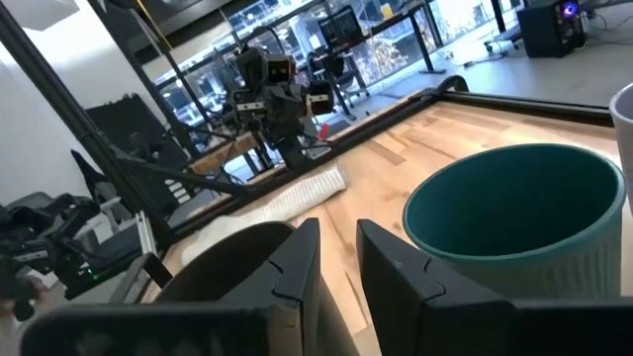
**Quick check: fingertips to the green cup at pixel [514, 198], along the approach axis, how far? Answer in m. Reply in plain English.**
The forward distance from the fingertips along the approach axis to the green cup at pixel [514, 198] is 0.058 meters.

**Need the left-right offset of the green cup at pixel [514, 198] wrt the fingertips. Answer in m. Reply in plain English.**
I need to move sideways to line up with the green cup at pixel [514, 198], and the move is 0.095 meters right.

